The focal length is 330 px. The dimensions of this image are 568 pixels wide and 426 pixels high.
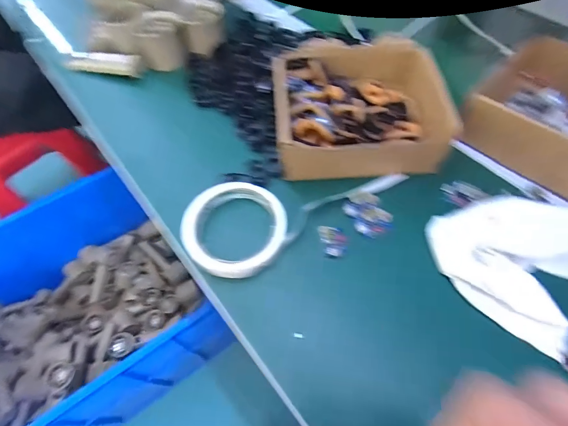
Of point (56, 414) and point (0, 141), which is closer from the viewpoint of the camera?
point (56, 414)

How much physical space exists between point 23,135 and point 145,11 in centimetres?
55.3

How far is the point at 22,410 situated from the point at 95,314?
277 mm

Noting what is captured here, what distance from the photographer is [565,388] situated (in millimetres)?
100

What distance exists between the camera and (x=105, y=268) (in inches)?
35.75

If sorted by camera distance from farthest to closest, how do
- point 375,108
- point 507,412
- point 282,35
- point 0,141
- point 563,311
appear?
point 0,141 > point 282,35 > point 375,108 > point 563,311 > point 507,412

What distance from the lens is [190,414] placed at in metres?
0.91

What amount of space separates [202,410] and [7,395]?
1.462 feet

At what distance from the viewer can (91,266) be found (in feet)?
2.99

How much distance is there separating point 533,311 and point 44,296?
1.11 metres

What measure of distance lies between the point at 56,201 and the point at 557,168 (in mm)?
1032

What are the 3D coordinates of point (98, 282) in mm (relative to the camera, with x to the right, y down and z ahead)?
(-516, 194, 915)

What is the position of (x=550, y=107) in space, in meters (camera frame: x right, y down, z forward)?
(0.282, -0.111, 0.347)

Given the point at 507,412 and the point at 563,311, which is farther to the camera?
the point at 563,311

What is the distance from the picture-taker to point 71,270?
2.984 ft

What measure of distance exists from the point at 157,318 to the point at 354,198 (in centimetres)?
79.8

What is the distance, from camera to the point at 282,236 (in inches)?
11.84

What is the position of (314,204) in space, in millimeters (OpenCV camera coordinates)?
(30, -8, 329)

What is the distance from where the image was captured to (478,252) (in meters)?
0.29

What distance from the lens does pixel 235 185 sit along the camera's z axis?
0.32 m

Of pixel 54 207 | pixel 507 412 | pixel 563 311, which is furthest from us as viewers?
pixel 54 207

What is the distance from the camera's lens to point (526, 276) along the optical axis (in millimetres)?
274

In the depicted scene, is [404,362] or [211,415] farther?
[211,415]
